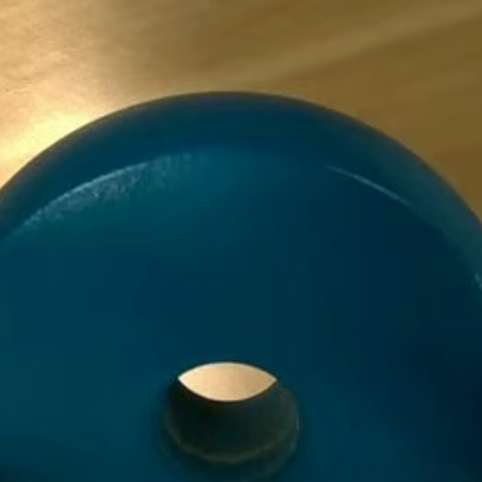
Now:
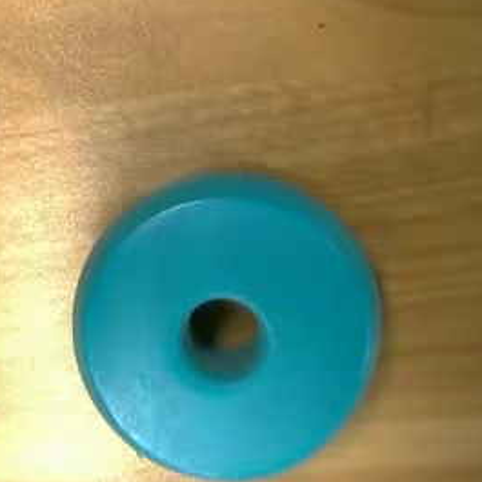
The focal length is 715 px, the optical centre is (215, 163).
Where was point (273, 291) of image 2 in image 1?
out of view
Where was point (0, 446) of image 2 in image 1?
out of view
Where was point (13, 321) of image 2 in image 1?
out of view
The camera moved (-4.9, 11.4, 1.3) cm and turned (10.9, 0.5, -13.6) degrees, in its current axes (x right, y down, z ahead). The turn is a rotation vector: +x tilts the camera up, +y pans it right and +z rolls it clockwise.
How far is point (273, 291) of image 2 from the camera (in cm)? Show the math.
Same point in image 1: out of view, so can't triangulate
Estimated depth ≈ 13.6 cm
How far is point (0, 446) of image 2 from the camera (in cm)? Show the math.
Same point in image 1: out of view, so can't triangulate
Estimated depth ≈ 16.2 cm
